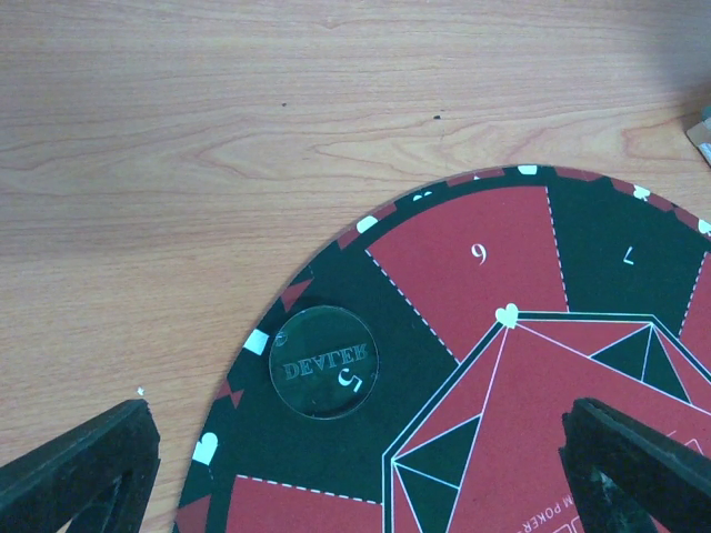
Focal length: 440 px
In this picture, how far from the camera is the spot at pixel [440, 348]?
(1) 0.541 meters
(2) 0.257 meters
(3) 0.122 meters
2
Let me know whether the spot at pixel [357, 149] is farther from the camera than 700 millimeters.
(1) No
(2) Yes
1
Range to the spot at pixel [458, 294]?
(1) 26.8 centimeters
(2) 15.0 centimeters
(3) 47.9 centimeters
1
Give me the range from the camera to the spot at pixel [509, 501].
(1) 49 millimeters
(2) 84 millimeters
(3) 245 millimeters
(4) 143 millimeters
3
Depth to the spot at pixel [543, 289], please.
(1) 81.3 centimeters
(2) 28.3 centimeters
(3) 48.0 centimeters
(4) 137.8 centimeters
2
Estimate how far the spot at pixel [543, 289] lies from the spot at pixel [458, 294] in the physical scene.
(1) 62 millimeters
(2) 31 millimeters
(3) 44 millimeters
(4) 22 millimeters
1
